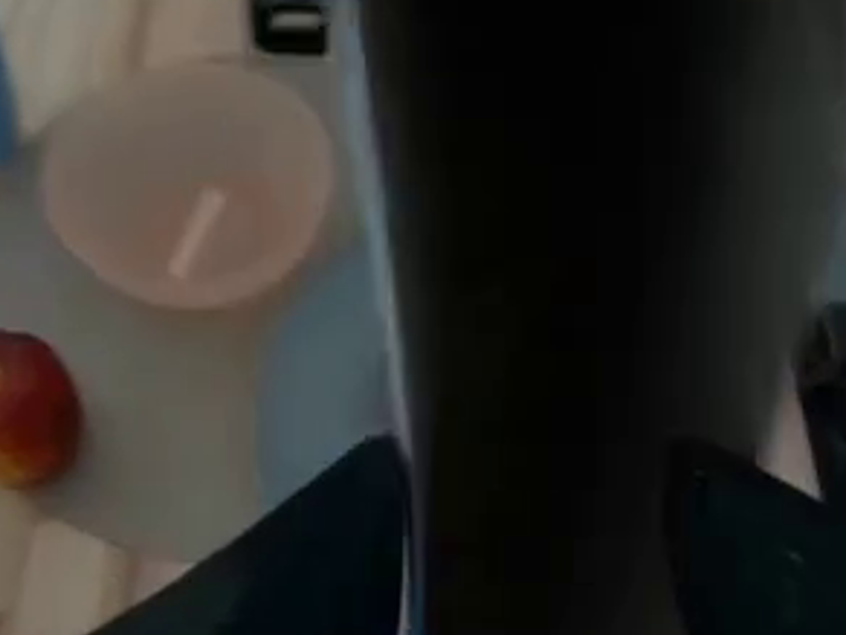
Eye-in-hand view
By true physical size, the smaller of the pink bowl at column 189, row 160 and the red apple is the red apple.
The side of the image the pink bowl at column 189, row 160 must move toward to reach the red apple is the left.
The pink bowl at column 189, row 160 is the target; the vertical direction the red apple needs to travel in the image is up.
